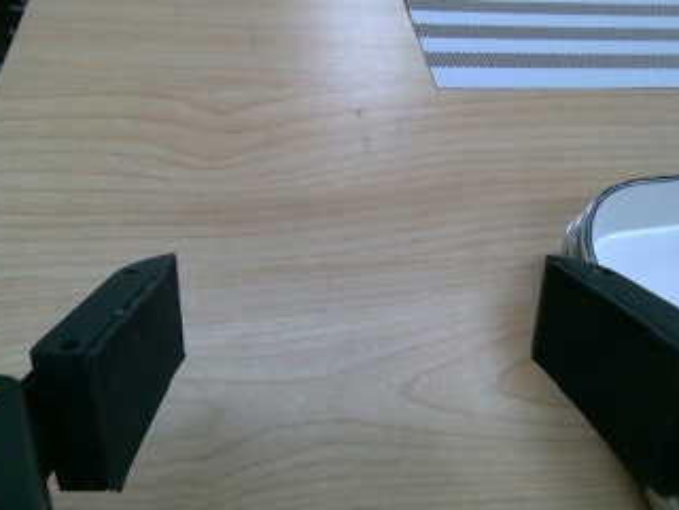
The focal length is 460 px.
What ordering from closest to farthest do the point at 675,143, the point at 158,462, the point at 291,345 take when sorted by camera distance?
the point at 158,462, the point at 291,345, the point at 675,143

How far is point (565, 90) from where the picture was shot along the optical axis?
218mm

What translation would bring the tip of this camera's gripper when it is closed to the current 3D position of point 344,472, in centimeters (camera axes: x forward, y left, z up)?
(0.8, 0.3, -5.0)

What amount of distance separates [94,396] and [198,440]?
0.065m

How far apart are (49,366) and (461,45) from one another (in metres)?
0.226

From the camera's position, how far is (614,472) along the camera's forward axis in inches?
5.15

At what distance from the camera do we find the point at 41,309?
13.4 cm

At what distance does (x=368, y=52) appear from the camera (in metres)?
0.216

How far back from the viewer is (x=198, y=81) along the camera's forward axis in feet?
0.632

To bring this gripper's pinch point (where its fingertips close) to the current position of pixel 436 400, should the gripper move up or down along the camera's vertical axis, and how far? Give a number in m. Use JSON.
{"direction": "down", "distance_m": 0.035}

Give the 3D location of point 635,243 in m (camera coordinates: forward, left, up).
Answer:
(0.161, -0.101, 0.004)

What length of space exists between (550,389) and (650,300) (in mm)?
75

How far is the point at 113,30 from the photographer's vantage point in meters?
0.204

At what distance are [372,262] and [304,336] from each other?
0.035m

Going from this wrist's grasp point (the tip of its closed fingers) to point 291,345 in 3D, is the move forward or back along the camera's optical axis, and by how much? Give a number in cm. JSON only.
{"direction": "forward", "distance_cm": 2.4}

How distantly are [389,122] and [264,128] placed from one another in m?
0.052

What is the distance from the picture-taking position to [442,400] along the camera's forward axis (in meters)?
0.135

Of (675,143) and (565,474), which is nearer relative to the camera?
(565,474)

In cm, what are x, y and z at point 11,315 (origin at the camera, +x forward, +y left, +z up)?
(13.2, 9.8, -1.8)

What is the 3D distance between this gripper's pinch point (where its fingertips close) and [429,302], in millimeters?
45

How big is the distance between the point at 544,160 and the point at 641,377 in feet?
0.460

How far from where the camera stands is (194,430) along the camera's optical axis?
4.81 inches

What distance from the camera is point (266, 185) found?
16.8cm

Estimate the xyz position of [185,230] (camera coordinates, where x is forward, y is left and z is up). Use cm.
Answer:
(15.4, 5.2, 0.8)

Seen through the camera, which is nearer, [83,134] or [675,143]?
[83,134]

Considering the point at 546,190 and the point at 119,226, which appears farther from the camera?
the point at 546,190

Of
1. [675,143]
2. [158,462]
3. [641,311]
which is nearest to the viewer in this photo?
[641,311]
